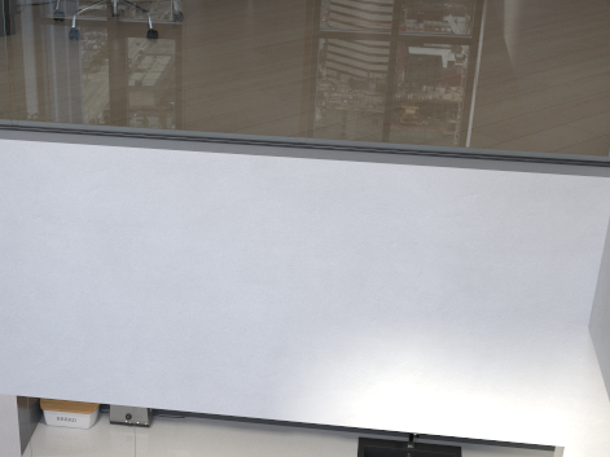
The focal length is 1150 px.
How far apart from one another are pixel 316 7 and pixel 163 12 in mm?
500

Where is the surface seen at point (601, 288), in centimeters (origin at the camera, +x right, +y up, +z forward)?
(97, -20, 389)

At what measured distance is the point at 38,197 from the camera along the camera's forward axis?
3995 millimetres

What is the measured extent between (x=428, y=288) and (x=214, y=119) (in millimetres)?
939

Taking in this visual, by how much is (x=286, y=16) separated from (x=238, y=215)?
687 mm

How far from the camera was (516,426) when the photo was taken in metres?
4.23

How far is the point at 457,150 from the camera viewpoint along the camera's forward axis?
3.93 meters

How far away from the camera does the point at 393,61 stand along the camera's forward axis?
382 centimetres

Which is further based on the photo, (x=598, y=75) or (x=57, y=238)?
(x=57, y=238)

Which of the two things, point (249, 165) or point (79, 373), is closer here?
point (249, 165)

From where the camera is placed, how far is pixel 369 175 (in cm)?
388

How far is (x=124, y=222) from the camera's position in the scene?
401 centimetres

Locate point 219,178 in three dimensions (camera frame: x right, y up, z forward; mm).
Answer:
(-292, 171, 3917)

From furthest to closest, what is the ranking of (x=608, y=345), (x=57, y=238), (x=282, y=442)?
(x=282, y=442)
(x=57, y=238)
(x=608, y=345)

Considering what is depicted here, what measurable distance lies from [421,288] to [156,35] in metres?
1.25

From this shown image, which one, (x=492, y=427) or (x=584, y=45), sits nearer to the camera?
(x=584, y=45)

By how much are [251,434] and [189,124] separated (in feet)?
11.5

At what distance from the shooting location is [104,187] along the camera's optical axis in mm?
3960

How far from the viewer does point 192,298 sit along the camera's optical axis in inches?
162

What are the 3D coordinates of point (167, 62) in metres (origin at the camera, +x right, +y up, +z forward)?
(-0.46, 0.55, 3.87)

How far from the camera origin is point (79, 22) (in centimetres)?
384

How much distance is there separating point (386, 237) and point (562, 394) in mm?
874

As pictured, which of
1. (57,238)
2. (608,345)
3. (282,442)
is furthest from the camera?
(282,442)
